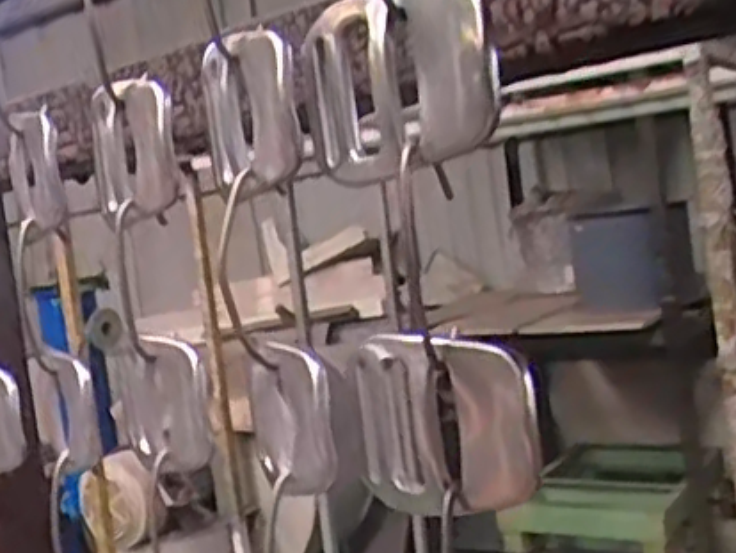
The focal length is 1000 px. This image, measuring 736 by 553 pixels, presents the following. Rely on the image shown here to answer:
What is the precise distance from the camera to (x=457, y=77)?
0.488 feet

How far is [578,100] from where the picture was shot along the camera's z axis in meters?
2.042

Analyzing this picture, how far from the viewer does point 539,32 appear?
0.226 meters

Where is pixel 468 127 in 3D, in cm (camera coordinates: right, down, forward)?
(1.5, -2.2, 14.9)

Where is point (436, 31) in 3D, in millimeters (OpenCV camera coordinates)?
(10, -37, 150)

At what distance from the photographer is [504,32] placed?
0.232m

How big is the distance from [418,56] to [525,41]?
0.084 metres

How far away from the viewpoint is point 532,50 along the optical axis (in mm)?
228

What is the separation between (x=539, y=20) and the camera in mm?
227

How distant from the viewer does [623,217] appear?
290.1 cm

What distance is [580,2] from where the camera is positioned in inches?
8.63

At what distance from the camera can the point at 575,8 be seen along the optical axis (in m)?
0.220

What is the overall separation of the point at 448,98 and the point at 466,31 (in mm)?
10

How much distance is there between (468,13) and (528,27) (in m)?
0.087

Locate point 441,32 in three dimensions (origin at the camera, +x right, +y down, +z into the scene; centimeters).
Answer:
(1.1, -3.6, 14.9)
